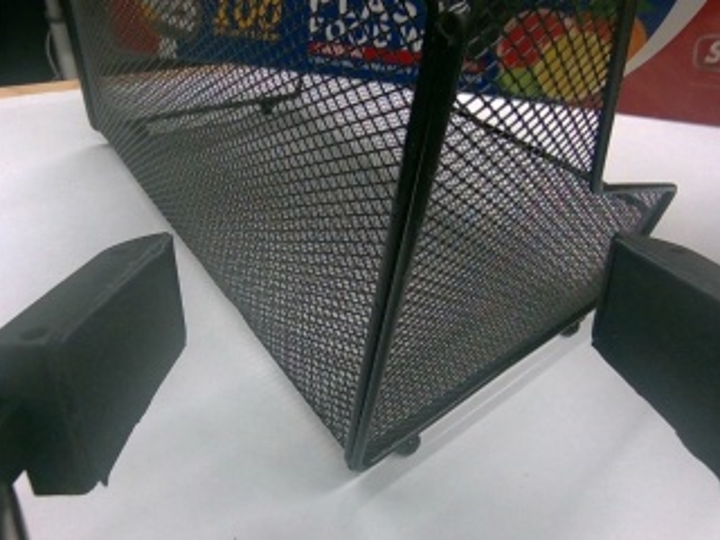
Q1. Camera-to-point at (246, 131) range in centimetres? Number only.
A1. 15.1

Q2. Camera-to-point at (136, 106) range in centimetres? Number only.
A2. 24.6

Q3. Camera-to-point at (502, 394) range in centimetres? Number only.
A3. 21.3

